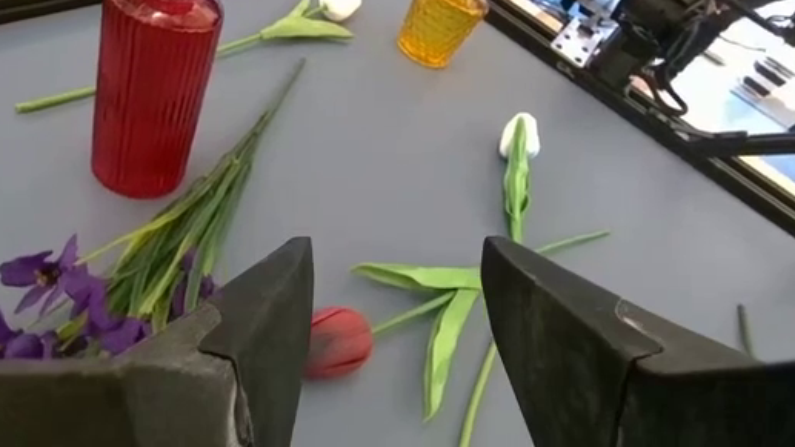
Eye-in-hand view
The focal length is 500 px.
### Would an on-camera flash light the red bud less strongly than the yellow vase?
no

### If the gripper slid straight sideways into the yellow vase, which side of the yellow vase, as the camera sees it, would not take the hit, right or left?
right

### In a re-render with exponential distance fog, which would show stronger contrast, the yellow vase or the red bud?
the red bud

